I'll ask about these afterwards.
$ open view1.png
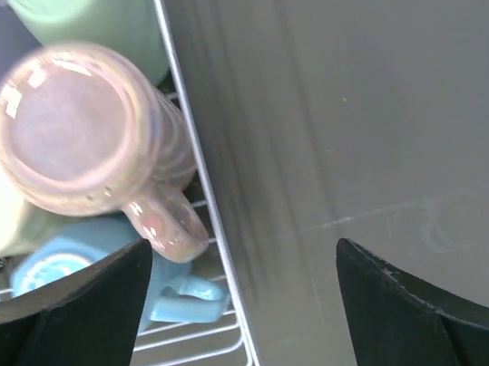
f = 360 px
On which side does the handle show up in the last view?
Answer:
Left
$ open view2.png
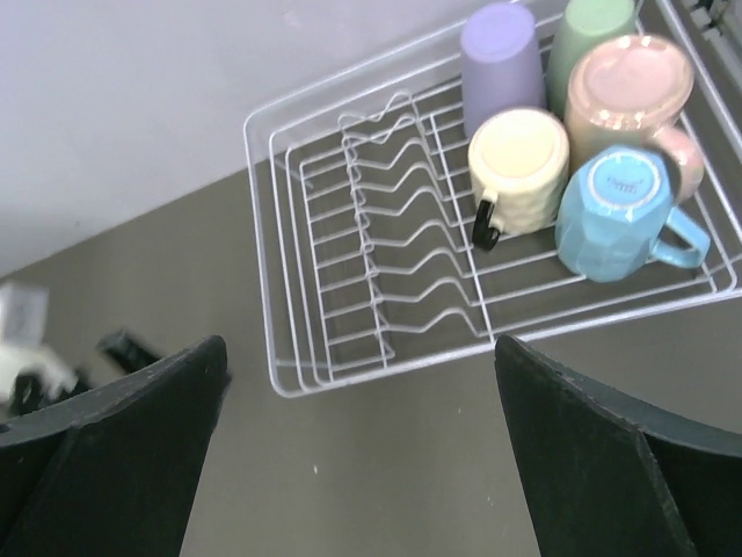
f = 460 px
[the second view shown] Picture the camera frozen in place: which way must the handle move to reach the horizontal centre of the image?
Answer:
Left
